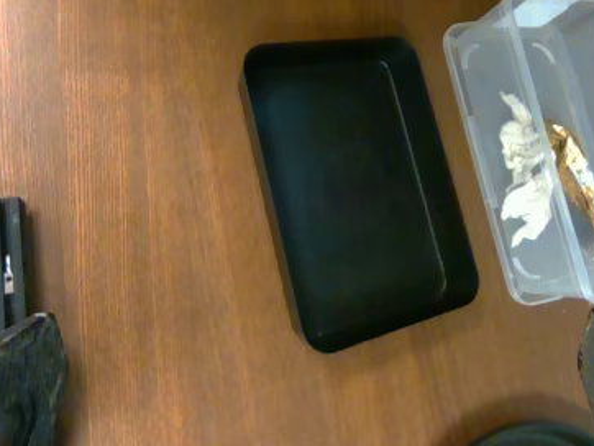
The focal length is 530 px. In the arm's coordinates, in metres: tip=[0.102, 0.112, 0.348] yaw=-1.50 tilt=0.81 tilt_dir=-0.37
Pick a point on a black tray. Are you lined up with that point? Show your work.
Black tray: at (365, 213)
Where the gripper would land, going straight down: (138, 300)
Gap right in the image ≈ 0.200 m
Gap up in the image ≈ 0.080 m
Image right, in the arm's axes = (cos(yaw), sin(yaw)) = (cos(-1.50), sin(-1.50)) = (0.071, -0.997)
Image up, in the arm's axes = (-sin(yaw), cos(yaw)) = (0.997, 0.071)
Move = gap right × image right + gap up × image up = 0.200 × (0.071, -0.997) + 0.080 × (0.997, 0.071) = (0.094, -0.194) m
New position = tip + move = (0.102, 0.112) + (0.094, -0.194) = (0.196, -0.082) m
Length of the move = √(0.094² + (-0.194)²) = 0.216 m
Lined up (within 0.02 m)? 0.216 ≥ 0.02, so no
